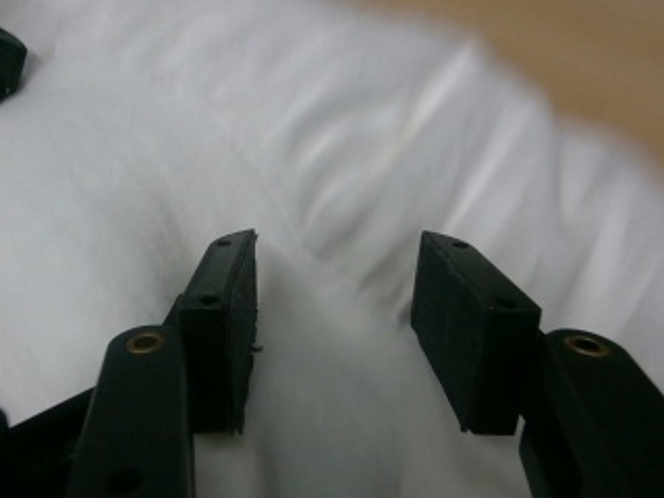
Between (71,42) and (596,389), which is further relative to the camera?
(71,42)

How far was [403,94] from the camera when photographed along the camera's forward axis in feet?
0.769

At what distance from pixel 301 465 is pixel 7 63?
0.817 ft

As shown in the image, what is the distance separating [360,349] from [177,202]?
0.340 ft

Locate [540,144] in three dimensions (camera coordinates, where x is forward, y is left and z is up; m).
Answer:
(0.221, -0.097, 0.049)

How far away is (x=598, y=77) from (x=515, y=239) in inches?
5.02

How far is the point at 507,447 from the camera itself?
0.494 ft

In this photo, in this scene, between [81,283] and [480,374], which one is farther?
[81,283]

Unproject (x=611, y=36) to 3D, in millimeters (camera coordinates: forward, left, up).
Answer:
(273, -160, 123)

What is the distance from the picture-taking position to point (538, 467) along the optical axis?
0.233 ft

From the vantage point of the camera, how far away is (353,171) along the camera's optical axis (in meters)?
0.206

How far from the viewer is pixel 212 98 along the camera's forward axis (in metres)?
0.233

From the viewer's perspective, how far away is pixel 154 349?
2.71 inches

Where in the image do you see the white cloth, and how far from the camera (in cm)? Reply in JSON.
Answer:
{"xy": [164, 133], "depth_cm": 21.7}

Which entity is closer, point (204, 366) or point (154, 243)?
point (204, 366)

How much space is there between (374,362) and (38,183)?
0.551 ft

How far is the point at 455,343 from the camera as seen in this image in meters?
0.091

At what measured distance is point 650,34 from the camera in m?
0.274
